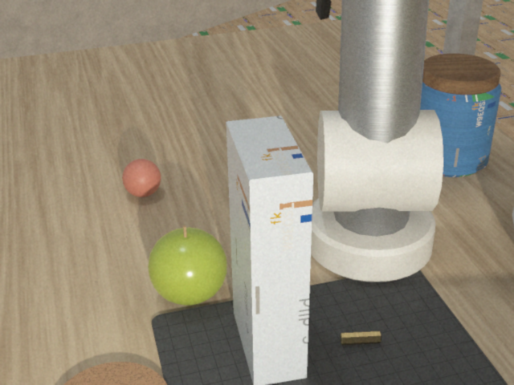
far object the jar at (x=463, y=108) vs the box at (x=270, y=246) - The jar.
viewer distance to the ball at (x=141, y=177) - 736 mm.
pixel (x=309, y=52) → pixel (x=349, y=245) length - 558 mm.
